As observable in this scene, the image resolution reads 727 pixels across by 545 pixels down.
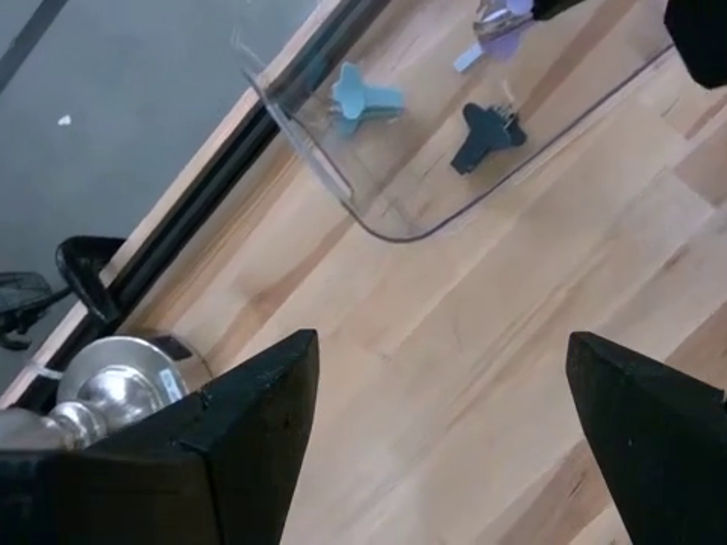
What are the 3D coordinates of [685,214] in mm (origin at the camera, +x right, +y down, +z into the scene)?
(214, -39, 310)

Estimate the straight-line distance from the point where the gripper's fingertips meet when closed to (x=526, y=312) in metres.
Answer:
0.249

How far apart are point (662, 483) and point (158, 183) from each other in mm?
1513

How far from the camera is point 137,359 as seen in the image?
1.260ft

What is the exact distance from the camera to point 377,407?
367 mm

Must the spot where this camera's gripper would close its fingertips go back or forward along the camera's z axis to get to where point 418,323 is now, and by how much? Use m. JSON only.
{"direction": "forward", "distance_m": 0.252}

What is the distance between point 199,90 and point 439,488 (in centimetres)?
133.7

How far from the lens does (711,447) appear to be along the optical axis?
61 millimetres

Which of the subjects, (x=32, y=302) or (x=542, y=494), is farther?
(x=32, y=302)

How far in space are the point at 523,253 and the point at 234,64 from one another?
49.39 inches

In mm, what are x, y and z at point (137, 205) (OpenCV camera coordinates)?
(-640, -191, 1442)

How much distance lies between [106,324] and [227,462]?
0.394 metres

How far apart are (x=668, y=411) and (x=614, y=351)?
0.071 feet

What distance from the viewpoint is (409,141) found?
365mm

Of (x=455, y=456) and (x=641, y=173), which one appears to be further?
(x=455, y=456)

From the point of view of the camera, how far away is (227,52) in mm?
1375

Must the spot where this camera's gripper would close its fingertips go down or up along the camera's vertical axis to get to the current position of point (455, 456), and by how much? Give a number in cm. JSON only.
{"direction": "down", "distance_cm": 11.3}

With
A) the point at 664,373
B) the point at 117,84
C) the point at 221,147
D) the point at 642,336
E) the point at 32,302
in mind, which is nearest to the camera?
the point at 664,373

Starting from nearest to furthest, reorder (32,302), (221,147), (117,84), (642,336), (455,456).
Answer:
(642,336) < (455,456) < (221,147) < (32,302) < (117,84)

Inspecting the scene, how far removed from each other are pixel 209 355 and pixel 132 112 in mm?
1295

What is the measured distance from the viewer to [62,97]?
1539 mm

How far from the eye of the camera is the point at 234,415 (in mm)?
69

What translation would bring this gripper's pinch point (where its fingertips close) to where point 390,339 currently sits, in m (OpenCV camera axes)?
(0.002, 0.030, 0.257)

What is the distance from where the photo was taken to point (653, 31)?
0.319 meters

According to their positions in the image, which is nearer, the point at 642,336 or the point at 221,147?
the point at 642,336

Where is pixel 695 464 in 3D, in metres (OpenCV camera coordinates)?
(0.046, 0.027, 0.064)

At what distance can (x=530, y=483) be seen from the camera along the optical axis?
0.334 metres
